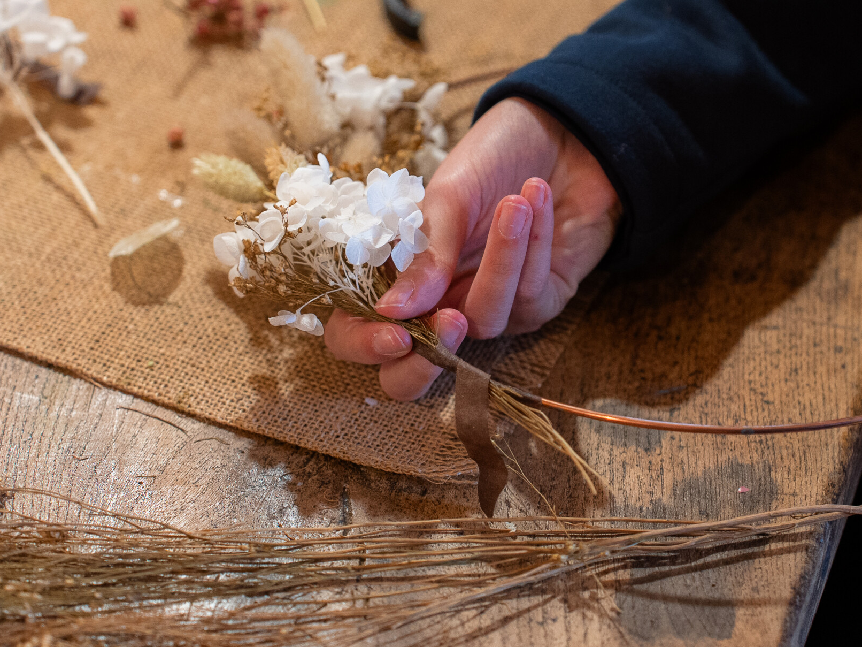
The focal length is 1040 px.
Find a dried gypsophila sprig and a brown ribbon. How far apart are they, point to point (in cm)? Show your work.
Dried gypsophila sprig: pixel (348, 264), depth ~ 40.9 cm
Brown ribbon: pixel (472, 421), depth ~ 39.2 cm
Gap across the image ~ 7.7 cm
Depth gap = 40.9 - 39.2 = 1.7 cm
Distance = sqrt(gap across the image**2 + depth gap**2) = sqrt(7.7**2 + 1.7**2) = 7.9 cm
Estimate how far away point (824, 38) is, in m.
0.513
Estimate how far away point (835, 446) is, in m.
0.426
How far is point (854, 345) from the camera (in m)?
0.457
